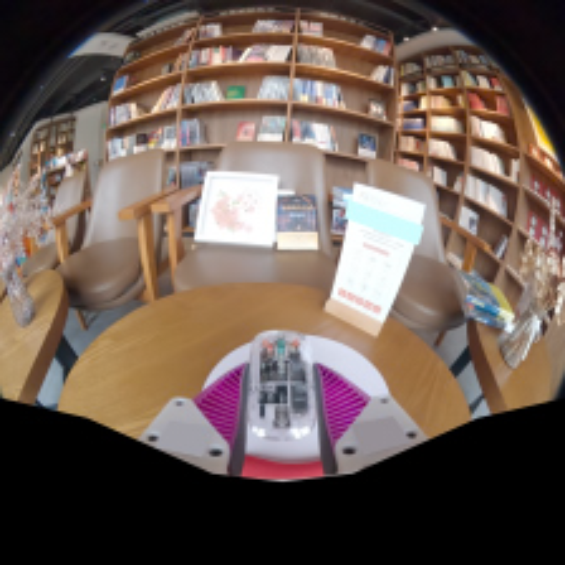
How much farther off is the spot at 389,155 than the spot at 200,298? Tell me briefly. 44 inches behind.
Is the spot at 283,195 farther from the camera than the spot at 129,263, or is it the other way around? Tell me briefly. My answer is the spot at 283,195.
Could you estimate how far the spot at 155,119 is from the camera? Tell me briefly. Its depth is about 53 inches.
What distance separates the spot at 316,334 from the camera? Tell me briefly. Around 13 inches.
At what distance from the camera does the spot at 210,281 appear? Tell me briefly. Roughly 23 inches.
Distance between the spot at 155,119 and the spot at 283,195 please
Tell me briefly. Roughly 70 inches.
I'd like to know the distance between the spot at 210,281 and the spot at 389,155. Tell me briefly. About 71 inches, straight-line.
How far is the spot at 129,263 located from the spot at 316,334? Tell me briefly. About 27 inches, straight-line.
